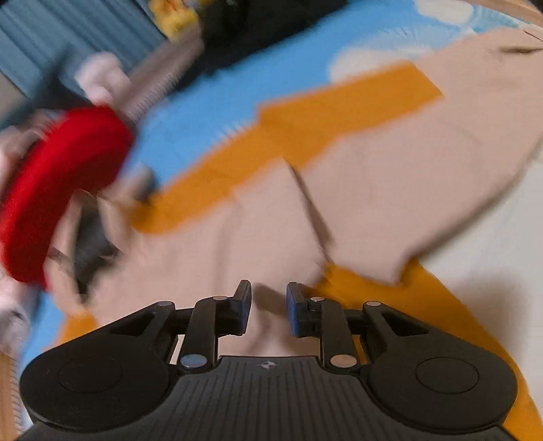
From the viewpoint of this photo, the spot at <161, 154> is 48.7 centimetres away.
Between the spot at <427, 295> and the spot at <394, 205>, the one closer to the camera is the spot at <427, 295>.
For the spot at <290, 134> versus the spot at <206, 60>, closer to the camera is the spot at <290, 134>.
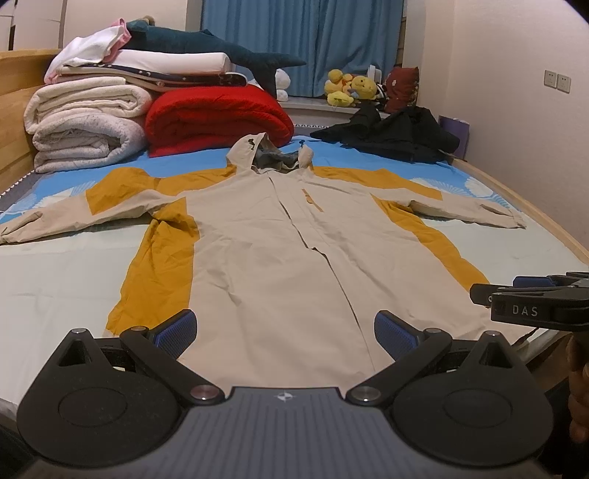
From the viewpoint of this photo, the spot at <418, 258> is 47.0 centimetres away.
Between the spot at <327, 209> and the spot at <181, 113>, the one closer to the camera is the spot at <327, 209>.
For the spot at <436, 263> versus the spot at <332, 111>, closer to the camera is the spot at <436, 263>.
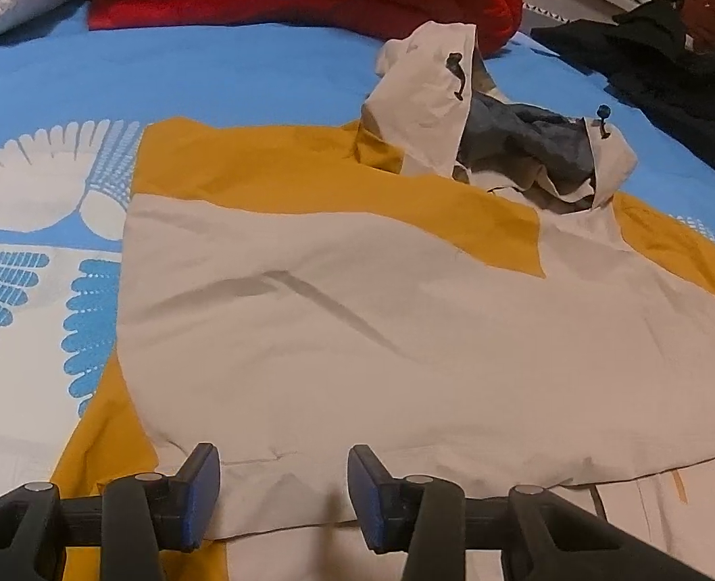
From the viewpoint of this photo, the spot at <499, 466> is 23.9 centimetres away.
Between the spot at <341, 57> and the spot at <84, 278>, the one closer to the camera is the spot at <84, 278>.
For the spot at <113, 395> versus the spot at <165, 13>, closer to the camera is the spot at <113, 395>.
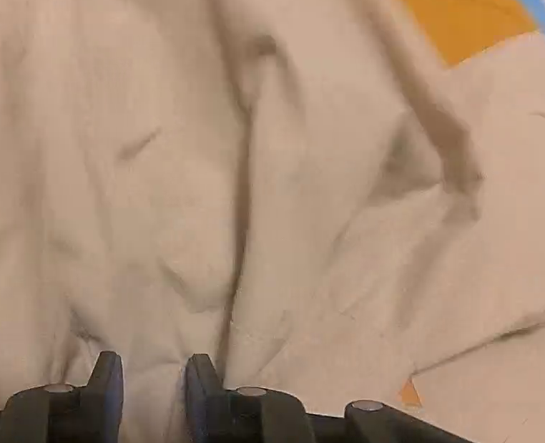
From the viewpoint of this photo, the spot at <479, 84> is 27.0 centimetres away.
Between the spot at <61, 187> and the spot at <466, 426>, the one closer to the camera is the spot at <61, 187>.
For the spot at <438, 321> versus the spot at <228, 200>, closer to the camera is the spot at <228, 200>.
